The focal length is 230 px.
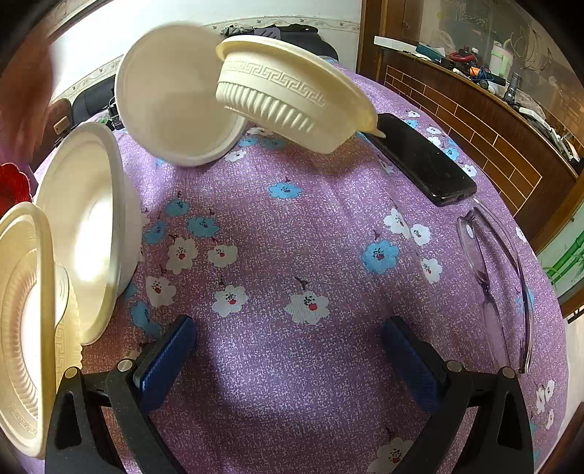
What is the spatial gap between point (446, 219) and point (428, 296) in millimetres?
78

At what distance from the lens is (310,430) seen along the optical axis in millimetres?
77

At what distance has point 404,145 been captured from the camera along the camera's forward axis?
207 millimetres

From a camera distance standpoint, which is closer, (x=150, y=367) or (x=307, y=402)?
(x=150, y=367)

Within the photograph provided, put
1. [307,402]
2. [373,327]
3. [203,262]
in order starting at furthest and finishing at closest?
[203,262] > [373,327] > [307,402]

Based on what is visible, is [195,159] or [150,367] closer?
[150,367]

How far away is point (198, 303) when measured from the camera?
117 mm

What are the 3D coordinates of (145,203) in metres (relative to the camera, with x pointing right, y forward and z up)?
(-0.128, 0.167, 0.031)

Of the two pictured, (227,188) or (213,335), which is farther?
(227,188)

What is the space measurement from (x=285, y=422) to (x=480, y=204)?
0.239 meters

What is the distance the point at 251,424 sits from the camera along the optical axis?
7.8 centimetres

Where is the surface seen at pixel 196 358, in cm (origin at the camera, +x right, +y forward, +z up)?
(-5.0, 9.8, -6.3)

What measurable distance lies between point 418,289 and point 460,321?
38 millimetres

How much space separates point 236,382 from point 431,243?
15.0 centimetres

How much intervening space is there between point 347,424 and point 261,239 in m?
0.119

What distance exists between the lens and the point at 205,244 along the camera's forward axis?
14.1 cm

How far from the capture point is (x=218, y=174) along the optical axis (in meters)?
0.186

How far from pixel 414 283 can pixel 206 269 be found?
125 millimetres

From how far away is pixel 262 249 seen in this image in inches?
5.46

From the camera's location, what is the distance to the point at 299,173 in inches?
7.22

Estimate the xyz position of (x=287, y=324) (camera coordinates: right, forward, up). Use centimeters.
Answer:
(-0.2, 11.1, -4.5)

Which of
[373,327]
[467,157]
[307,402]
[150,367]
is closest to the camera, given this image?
[150,367]

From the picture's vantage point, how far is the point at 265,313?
11.5 cm
